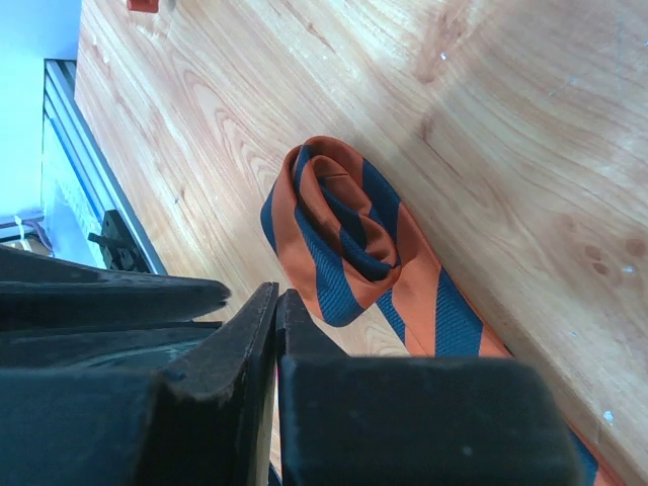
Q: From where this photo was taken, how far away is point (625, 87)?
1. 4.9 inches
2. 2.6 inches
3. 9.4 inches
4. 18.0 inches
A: 1
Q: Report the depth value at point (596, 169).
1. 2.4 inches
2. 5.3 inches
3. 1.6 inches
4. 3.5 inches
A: 2
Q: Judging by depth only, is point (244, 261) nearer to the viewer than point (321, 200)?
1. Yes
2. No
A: 2
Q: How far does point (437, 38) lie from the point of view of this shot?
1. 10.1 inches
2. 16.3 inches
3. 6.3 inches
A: 3
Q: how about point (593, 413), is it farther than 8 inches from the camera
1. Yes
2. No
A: 2
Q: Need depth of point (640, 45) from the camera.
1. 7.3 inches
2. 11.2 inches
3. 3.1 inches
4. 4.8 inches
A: 4
